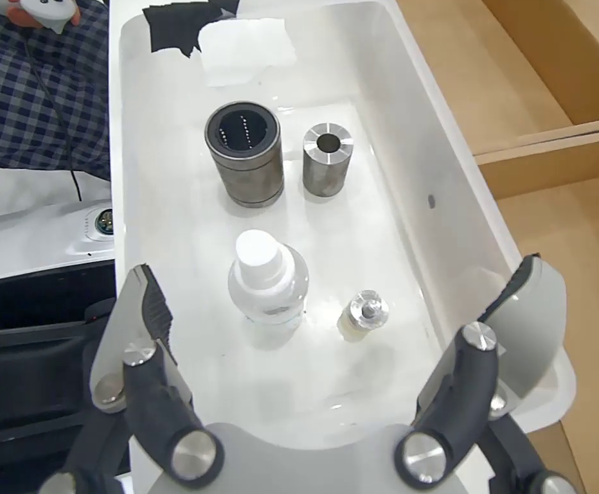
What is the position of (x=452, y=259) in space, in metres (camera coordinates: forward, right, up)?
(0.198, 0.102, -0.009)

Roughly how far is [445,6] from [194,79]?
0.335 m

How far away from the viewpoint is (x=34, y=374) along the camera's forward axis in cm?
49.2

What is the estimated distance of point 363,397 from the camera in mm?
217

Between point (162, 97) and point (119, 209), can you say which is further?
point (162, 97)

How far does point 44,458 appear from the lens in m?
0.489

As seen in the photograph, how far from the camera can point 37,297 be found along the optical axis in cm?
52.1

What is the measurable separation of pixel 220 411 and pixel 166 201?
172 mm

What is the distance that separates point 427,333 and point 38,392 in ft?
1.935

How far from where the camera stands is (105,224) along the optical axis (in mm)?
502

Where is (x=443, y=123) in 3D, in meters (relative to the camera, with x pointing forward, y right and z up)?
(0.178, 0.086, 0.075)

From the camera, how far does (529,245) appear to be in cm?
25.1

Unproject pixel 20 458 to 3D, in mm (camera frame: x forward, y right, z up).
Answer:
(479, -444, -336)

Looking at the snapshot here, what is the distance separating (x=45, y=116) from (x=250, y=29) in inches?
16.38

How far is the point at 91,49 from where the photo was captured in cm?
49.5

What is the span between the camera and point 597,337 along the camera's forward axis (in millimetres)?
223

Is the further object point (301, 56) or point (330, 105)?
point (330, 105)

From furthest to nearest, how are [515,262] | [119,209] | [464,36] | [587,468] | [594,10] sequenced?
[594,10] → [464,36] → [587,468] → [119,209] → [515,262]

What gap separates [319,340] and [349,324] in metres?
0.025

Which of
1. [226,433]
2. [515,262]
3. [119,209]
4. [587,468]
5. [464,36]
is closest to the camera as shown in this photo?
[226,433]

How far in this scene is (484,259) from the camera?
6.53 inches

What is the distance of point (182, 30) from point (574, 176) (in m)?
0.355

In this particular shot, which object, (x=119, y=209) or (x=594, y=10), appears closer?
(x=119, y=209)
